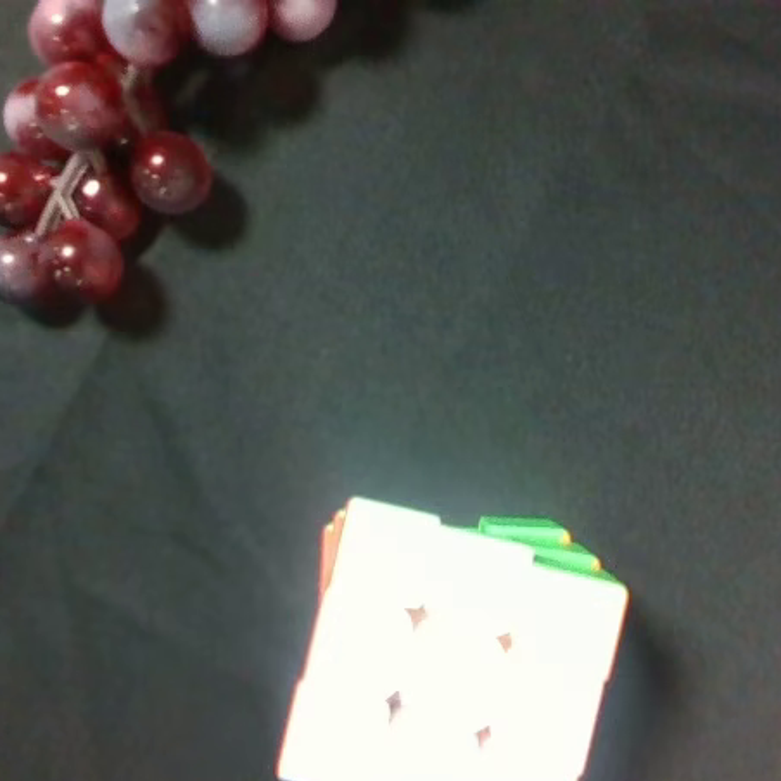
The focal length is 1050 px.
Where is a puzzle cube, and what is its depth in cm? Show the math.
Position in the image: (448, 698)
Endpoints: (311, 638), (601, 695)
Size in pixels = sqrt((601 - 311)^2 + (695 - 638)^2) = 296 px
True size ≈ 5.5 cm
Depth = focal length * true size / size in pixels = 1050 * 5.5 / 296 = 19.5 cm
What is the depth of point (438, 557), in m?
0.199
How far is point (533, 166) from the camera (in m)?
0.254
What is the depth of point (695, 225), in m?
0.252
